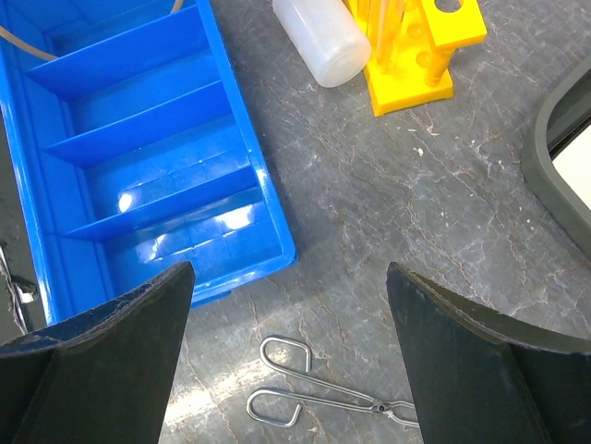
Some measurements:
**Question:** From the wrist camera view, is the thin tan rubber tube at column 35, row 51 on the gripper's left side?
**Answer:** yep

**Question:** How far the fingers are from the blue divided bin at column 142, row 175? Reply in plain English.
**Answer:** Approximately 28.1 centimetres.

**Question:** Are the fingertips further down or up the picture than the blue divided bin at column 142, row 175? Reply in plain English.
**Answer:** The fingertips are further down in the picture.

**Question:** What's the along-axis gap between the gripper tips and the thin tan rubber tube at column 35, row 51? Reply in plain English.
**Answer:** Roughly 27.5 centimetres.

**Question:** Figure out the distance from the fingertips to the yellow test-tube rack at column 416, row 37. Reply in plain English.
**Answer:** 31.5 centimetres.

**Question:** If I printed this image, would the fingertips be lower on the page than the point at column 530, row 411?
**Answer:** Nope.

